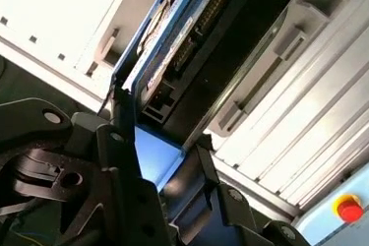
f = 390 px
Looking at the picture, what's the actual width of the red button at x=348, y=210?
0.034 m

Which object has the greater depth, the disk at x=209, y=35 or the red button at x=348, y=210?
the red button

